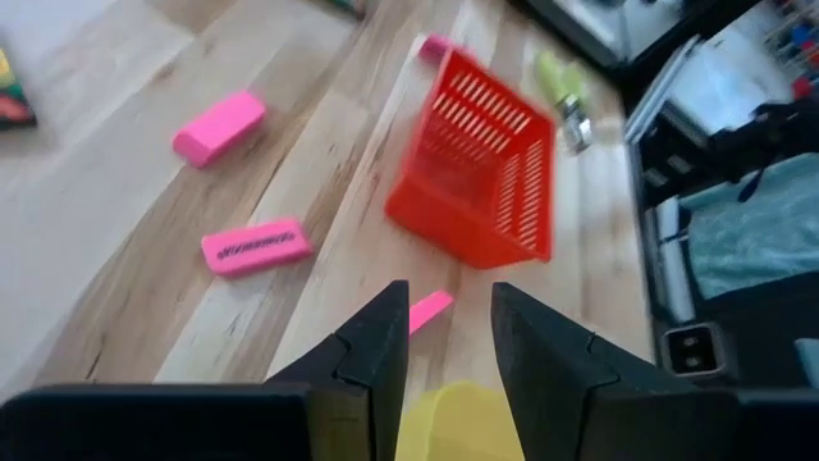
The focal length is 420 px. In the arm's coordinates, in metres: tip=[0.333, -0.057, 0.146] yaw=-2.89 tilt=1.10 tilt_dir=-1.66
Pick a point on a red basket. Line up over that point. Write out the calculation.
Red basket: at (451, 179)
Going straight down, the gripper lands at: (280, 416)
Error right in the picture ~ 0.106 m
Error up in the picture ~ 0.202 m
Picture right, in the arm's axes = (cos(yaw), sin(yaw)) = (cos(-2.89), sin(-2.89)) = (-0.969, -0.249)
Picture up, in the arm's axes = (-sin(yaw), cos(yaw)) = (0.249, -0.969)
Move = error right * picture right + error up * picture up = 0.106 * (-0.969, -0.249) + 0.202 * (0.249, -0.969) = (-0.052, -0.222) m
New position = tip + move = (0.333, -0.057) + (-0.052, -0.222) = (0.281, -0.279) m
Distance to move = sqrt((-0.052)**2 + (-0.222)**2) = 0.228 m
Lined up before moving (within 0.02 m)? 0.228 >= 0.02, so no
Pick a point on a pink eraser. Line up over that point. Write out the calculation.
Pink eraser: at (202, 140)
Going straight down, the gripper lands at: (280, 416)
Error right in the picture ~ -0.078 m
Error up in the picture ~ 0.134 m
Picture right, in the arm's axes = (cos(yaw), sin(yaw)) = (cos(-2.89), sin(-2.89)) = (-0.969, -0.249)
Picture up, in the arm's axes = (-sin(yaw), cos(yaw)) = (0.249, -0.969)
Move = error right * picture right + error up * picture up = -0.078 * (-0.969, -0.249) + 0.134 * (0.249, -0.969) = (0.109, -0.110) m
New position = tip + move = (0.333, -0.057) + (0.109, -0.110) = (0.442, -0.167) m
Distance to move = sqrt(0.109**2 + (-0.110)**2) = 0.155 m
Lined up before moving (within 0.02 m)? 0.155 >= 0.02, so no
